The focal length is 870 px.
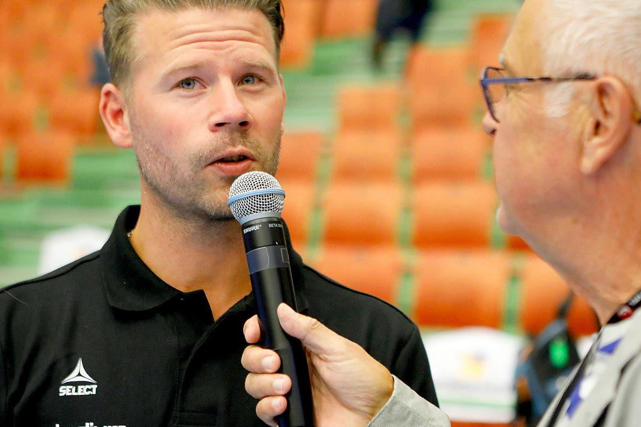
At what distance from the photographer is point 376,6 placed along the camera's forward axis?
26.4 ft

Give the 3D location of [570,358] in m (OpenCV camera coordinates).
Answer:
(0.88, 0.51, 3.01)

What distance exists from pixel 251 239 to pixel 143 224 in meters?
0.41

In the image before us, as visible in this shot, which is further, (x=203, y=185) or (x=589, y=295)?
(x=203, y=185)

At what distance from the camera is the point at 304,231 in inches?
208

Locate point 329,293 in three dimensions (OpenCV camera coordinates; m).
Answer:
(0.02, 0.15, 1.63)

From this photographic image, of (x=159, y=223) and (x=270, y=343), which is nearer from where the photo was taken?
(x=270, y=343)

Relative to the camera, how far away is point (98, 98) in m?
7.60

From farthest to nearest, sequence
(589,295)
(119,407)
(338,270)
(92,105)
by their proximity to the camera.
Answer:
(92,105) > (338,270) > (119,407) > (589,295)

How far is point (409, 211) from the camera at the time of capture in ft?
17.7

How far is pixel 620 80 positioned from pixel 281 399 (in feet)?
2.11

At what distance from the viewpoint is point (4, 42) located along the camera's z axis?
992 cm

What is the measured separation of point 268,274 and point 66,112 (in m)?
6.81

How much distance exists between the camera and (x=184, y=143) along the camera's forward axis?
159 centimetres

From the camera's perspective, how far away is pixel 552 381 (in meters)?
2.97

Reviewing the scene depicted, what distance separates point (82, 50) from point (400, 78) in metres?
3.51

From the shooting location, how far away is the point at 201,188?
1.58 meters

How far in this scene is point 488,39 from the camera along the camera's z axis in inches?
269

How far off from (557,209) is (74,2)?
10.5m

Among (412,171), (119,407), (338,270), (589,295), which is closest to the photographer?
(589,295)

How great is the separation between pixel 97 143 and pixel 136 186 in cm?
79

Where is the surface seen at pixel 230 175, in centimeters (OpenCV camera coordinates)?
(-16, -7, 157)

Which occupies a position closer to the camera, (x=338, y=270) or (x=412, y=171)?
(x=338, y=270)
